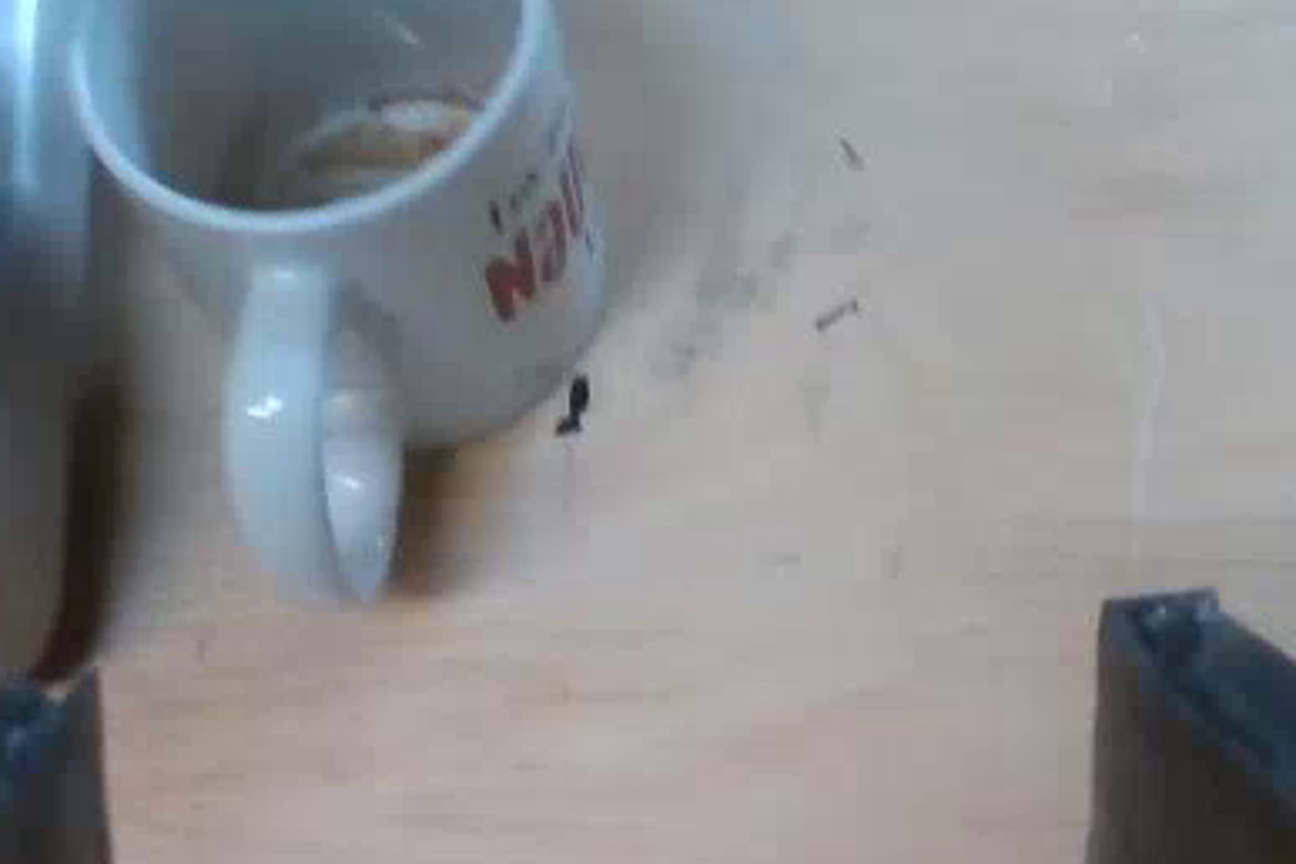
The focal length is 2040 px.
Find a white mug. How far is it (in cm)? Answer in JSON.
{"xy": [316, 55], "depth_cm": 40.1}
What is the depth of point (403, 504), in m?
0.41
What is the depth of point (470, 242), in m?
0.35
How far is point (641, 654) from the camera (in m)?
0.39
